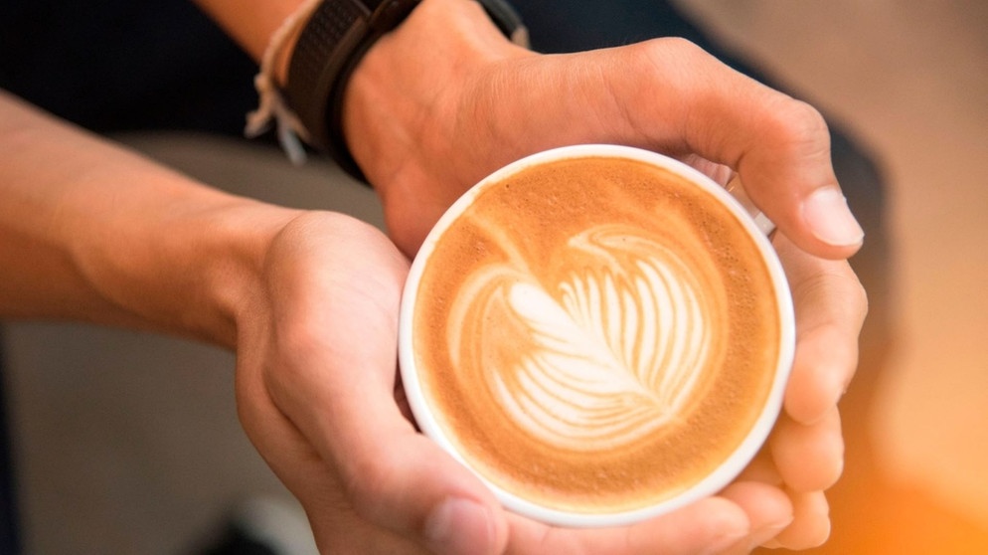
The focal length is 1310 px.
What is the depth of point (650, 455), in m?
0.316
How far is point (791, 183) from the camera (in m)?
0.317
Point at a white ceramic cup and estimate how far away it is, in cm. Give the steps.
Position in the image: (733, 461)
Edge pixels: (399, 347), (792, 332)
Size in the image = sqrt((792 - 399)^2 + (347 - 332)^2) = 393 px
True size ≈ 9.7 cm
Distance = focal length * true size / size in the image = 1310 * 9.7 / 393 = 32.3 cm
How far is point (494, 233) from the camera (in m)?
0.341
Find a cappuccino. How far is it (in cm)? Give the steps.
Position in the image: (592, 334)
Edge pixels: (405, 331), (783, 337)
Size in the image = sqrt((783 - 405)^2 + (337 - 331)^2) = 378 px
True size ≈ 9.5 cm
Distance = focal length * true size / size in the image = 1310 * 9.5 / 378 = 32.9 cm
